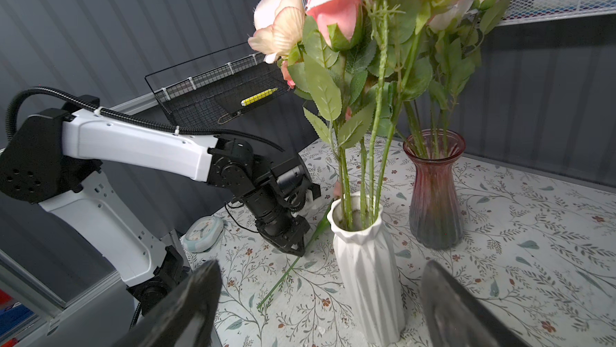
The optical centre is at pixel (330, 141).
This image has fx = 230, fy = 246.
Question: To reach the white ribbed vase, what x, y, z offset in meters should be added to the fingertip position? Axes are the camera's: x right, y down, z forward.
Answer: (0.053, 0.071, 0.184)

